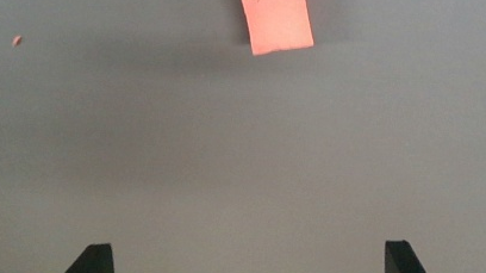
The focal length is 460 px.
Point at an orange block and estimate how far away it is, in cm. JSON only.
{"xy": [275, 5], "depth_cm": 45.1}
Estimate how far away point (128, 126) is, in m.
0.552
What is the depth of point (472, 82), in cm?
52.2
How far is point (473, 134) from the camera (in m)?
0.543
